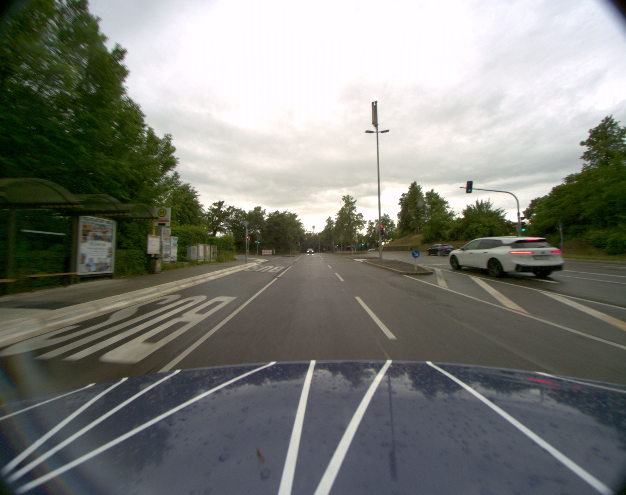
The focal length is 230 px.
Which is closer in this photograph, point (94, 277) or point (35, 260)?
point (35, 260)

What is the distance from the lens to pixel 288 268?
58.1ft

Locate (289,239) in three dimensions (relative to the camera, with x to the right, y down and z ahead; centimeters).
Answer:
(-585, -206, 5484)

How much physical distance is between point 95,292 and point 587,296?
47.8 ft

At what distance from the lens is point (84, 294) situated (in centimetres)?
674

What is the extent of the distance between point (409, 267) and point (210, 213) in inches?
1700

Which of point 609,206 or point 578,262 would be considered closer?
point 578,262

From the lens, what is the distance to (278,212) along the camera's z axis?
52923mm

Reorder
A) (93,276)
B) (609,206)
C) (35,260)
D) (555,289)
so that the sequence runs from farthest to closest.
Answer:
(609,206) → (93,276) → (555,289) → (35,260)

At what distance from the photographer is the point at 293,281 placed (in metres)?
10.7

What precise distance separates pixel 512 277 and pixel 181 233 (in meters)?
18.6

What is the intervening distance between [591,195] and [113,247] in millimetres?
33504

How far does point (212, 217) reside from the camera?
1774 inches

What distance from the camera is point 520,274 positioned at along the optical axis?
333 inches

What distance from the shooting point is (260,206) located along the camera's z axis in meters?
47.2

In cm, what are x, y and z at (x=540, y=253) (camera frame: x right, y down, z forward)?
(830, 23, 818)

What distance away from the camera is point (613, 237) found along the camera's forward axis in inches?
612

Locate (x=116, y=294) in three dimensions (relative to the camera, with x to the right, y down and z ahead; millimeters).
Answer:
(-5923, 1422, 6815)

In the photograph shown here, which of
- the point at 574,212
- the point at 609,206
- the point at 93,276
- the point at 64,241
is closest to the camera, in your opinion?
the point at 93,276

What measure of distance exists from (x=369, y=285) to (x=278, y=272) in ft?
25.2

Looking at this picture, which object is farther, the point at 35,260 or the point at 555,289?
the point at 555,289

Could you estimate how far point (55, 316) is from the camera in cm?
471

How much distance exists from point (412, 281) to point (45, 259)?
1255cm
